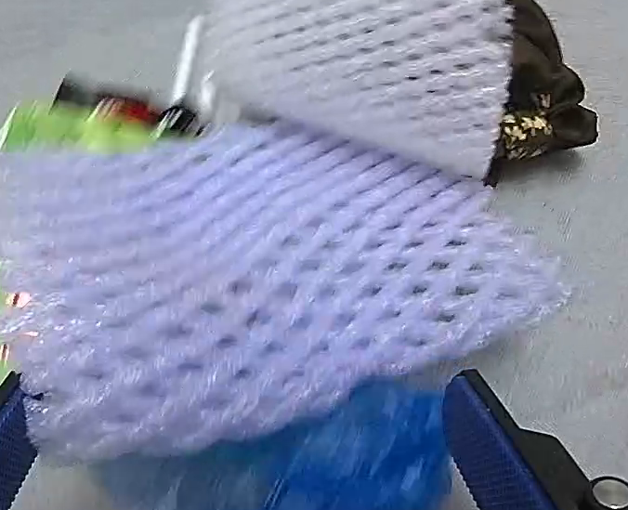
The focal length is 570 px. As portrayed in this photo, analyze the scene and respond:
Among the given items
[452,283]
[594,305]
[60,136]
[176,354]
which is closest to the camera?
[176,354]

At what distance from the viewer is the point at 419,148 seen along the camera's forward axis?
0.502 feet

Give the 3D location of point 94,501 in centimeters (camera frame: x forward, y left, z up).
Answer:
(16.0, 6.7, -8.0)

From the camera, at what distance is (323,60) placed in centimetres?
14.7

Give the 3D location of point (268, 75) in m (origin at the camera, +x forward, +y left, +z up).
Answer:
(0.152, 0.012, 0.049)

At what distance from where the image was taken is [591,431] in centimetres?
16.5

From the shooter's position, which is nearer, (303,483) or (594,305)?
(303,483)

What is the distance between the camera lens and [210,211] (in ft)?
0.45

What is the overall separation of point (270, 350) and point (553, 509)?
0.07m

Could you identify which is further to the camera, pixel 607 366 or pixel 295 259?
pixel 607 366

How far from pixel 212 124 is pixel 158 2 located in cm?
7.9

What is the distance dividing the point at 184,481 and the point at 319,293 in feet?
0.17

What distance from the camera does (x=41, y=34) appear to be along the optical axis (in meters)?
0.22

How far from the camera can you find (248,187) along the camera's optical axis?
0.473 ft

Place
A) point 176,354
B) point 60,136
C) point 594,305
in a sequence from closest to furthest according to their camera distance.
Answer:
1. point 176,354
2. point 60,136
3. point 594,305

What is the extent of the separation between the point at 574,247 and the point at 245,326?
0.412 feet

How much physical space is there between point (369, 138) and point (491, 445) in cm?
9.0

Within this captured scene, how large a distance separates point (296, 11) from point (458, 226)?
0.237 ft

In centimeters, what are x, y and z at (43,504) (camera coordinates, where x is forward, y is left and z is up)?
(15.9, 8.6, -8.4)

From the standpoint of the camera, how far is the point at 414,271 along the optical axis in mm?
133

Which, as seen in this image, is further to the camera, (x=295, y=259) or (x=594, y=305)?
(x=594, y=305)

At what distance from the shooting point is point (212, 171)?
147mm

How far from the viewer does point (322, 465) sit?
11.9cm
